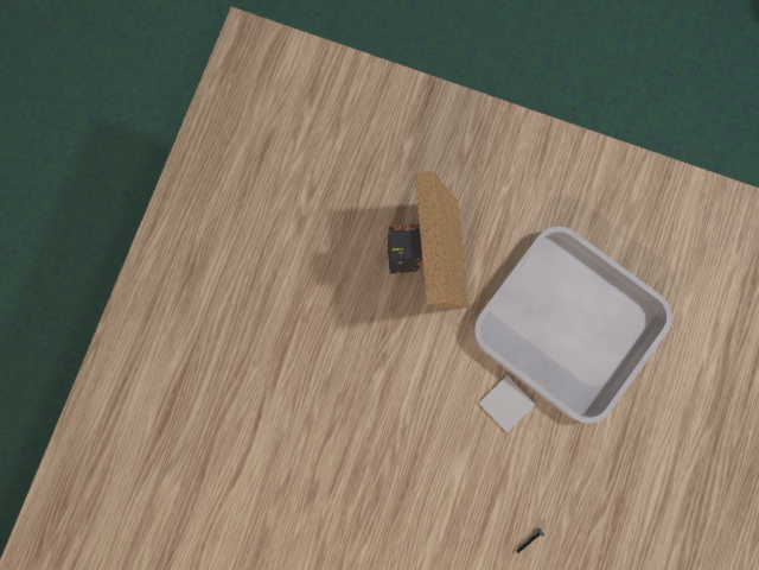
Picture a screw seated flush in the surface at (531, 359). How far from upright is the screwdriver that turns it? 0°
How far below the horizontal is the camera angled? 84°
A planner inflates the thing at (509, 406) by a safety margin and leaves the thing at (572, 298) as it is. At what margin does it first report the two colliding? 0.6 centimetres
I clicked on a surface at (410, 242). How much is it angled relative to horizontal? 0°
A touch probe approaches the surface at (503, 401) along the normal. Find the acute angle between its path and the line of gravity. 0°
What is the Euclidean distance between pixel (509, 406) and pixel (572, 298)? 17.6 centimetres
